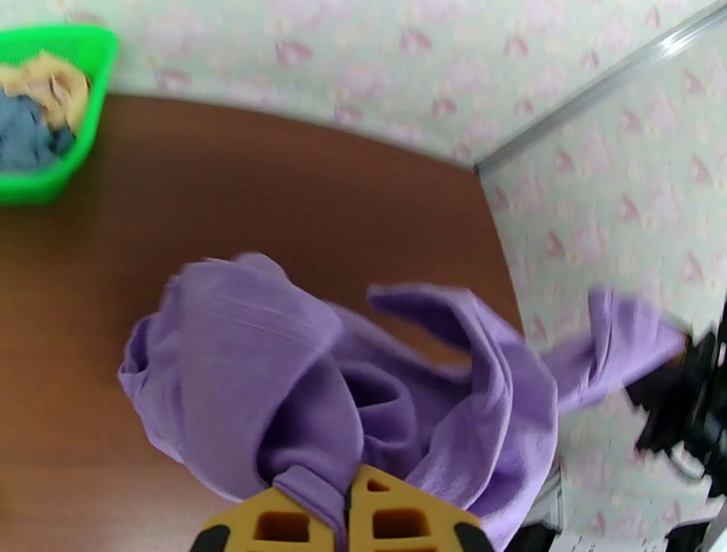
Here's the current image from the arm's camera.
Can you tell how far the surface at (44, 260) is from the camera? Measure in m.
The surface at (44, 260) sits about 0.312 metres away.
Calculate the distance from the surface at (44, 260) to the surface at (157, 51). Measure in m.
0.321 metres
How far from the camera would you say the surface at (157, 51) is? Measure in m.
I'd estimate 0.405 metres.
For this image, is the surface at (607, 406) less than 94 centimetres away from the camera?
Yes
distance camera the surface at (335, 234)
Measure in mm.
Estimated at 536 millimetres.
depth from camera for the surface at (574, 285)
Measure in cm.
Somewhere near 70.1 centimetres.
